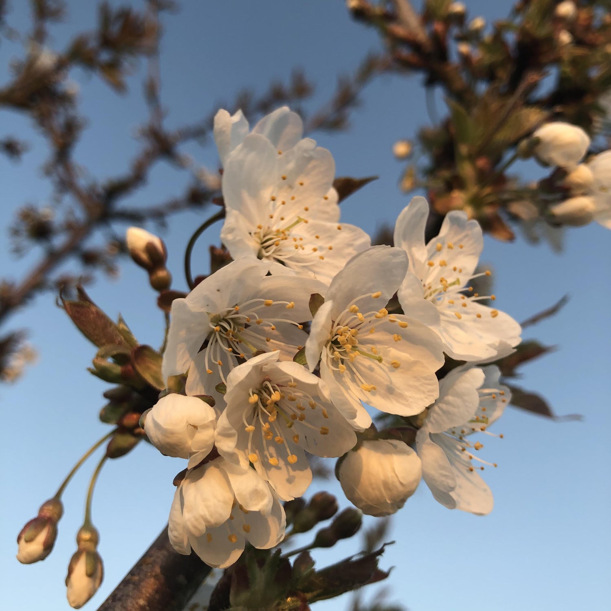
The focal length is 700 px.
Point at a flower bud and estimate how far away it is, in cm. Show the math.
Pixel: (380, 476)
Opposite edges: (343, 491), (419, 460)
Size in pixels = √((419 − 343)² + (491 − 460)²) = 82 px
True size ≈ 1.2 cm
Depth = focal length × true size ÷ size in pixels = 700 × 1.2 ÷ 82 = 10.2 cm
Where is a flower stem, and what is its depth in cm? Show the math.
Pixel: (194, 240)
Opposite edges: (184, 277), (223, 207)
Size in pixels = √((223 − 184)² + (277 − 207)²) = 80 px
True size ≈ 1.5 cm
Depth = focal length × true size ÷ size in pixels = 700 × 1.5 ÷ 80 = 13.1 cm
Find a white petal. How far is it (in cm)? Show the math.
Pixel: (368, 278)
Opposite edges: (333, 301), (406, 255)
Size in pixels = √((406 − 333)² + (301 − 255)²) = 86 px
True size ≈ 1.3 cm
Depth = focal length × true size ÷ size in pixels = 700 × 1.3 ÷ 86 = 10.6 cm
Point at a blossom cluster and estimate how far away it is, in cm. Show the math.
Pixel: (322, 353)
Opposite edges: (275, 543), (330, 155)
Size in pixels = √((330 − 275)² + (543 − 155)²) = 392 px
True size ≈ 6.1 cm
Depth = focal length × true size ÷ size in pixels = 700 × 6.1 ÷ 392 = 10.9 cm
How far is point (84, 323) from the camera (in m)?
0.118
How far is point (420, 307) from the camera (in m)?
0.109
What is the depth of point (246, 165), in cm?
12.3
